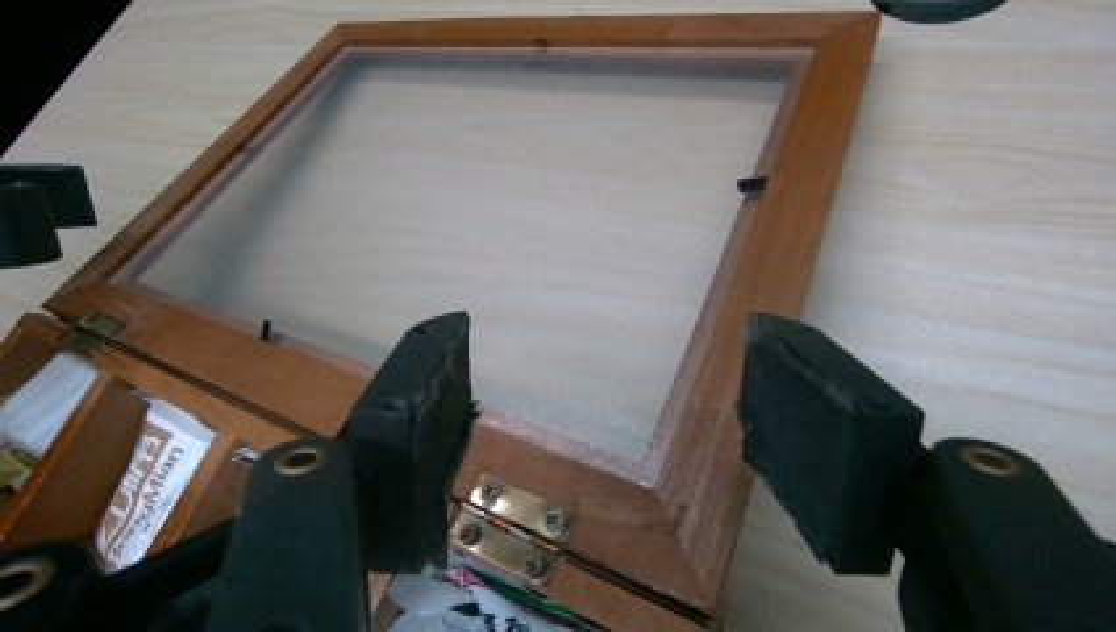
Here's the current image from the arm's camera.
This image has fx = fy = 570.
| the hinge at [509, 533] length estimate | 0.02 meters. |
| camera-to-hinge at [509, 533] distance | 0.12 meters. |
